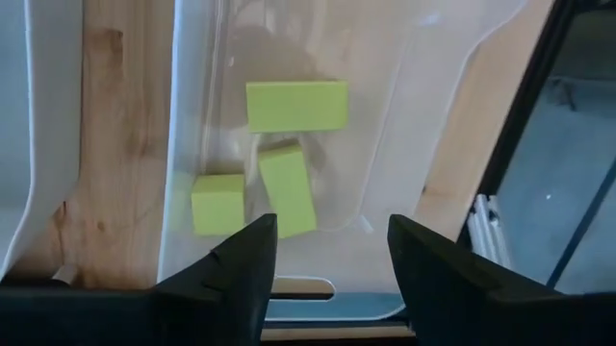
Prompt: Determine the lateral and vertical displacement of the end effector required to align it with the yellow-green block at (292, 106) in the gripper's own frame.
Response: 2.1 cm to the left; 3.1 cm up

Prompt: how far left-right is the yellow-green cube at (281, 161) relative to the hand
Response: 2.9 cm to the left

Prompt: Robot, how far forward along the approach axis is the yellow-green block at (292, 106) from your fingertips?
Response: 8.9 cm

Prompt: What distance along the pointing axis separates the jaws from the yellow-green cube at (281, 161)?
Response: 9.4 cm

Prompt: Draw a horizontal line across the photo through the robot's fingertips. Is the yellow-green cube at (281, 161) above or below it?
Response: above

